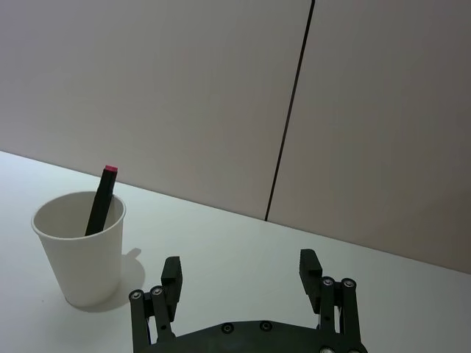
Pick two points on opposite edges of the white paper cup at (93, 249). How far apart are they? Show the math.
True span ~ 12.7 cm
Edge pixels: (68, 194), (113, 291)
Span in the image = sqrt((113 - 68)**2 + (291 - 194)**2) = 107 px
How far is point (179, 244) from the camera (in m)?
0.451
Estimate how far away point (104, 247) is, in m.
0.297
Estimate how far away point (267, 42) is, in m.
0.395
